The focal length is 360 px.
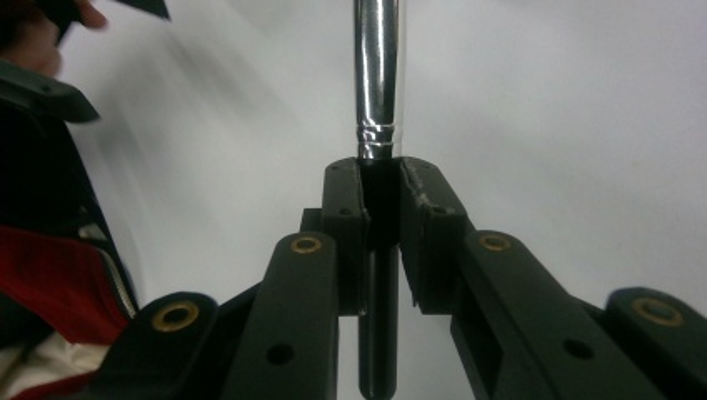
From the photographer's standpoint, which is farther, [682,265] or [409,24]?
[409,24]

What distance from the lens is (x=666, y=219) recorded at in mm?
116

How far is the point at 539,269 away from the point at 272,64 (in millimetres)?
205

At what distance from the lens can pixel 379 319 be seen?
0.310ft

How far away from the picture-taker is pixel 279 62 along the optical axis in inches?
8.77

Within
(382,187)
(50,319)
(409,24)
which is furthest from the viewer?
(50,319)

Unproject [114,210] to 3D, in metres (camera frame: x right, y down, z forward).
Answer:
(-0.181, 0.009, 0.273)

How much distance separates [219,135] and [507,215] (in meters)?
0.18

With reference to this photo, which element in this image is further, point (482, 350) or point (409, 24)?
point (409, 24)

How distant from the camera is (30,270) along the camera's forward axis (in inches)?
8.48

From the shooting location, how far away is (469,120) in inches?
6.13

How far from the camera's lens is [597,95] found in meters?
0.13

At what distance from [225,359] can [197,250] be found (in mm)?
172

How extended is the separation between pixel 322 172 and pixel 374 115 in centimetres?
10.6

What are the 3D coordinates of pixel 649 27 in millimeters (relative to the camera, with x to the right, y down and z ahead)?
(108, -63, 131)

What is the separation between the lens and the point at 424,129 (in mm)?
165

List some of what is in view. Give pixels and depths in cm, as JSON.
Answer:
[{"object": "brush", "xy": [379, 85], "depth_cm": 8.1}]

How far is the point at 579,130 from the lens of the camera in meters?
0.13
